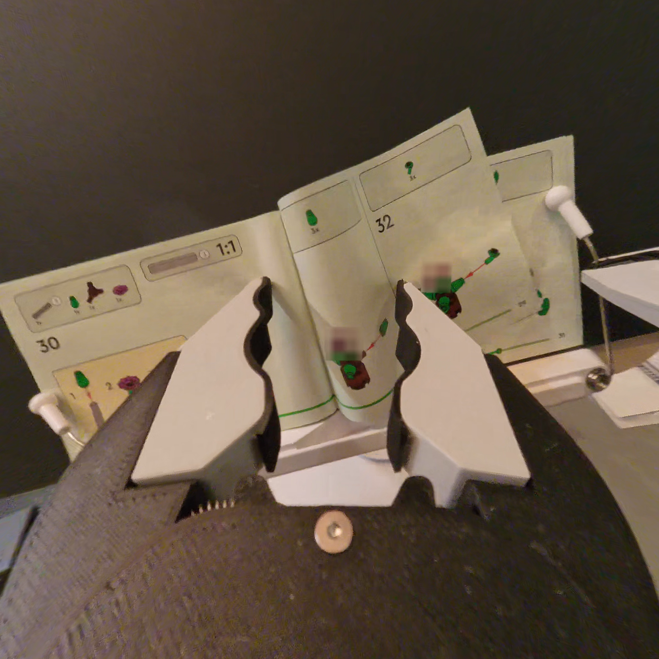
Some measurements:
Give me the range from the camera to the white stand at column 324, row 449. Answer in inches. Leave out the unit.
Answer:
6.1
What distance is the open instruction booklet at column 206, row 305 from the camera at? Answer in inches. Leave out the unit.
Answer:
5.9
distance from camera to point column 473, row 484? Answer in inches. Leave out the unit.
Answer:
2.5
what's the real distance the open instruction booklet at column 206, row 305 to the white stand at column 324, row 449
Answer in inches. Leave out the unit.
Answer:
3.4
Can you tell how far point column 652, row 553 is from the camera? Answer in inches. Leave out the unit.
Answer:
8.2
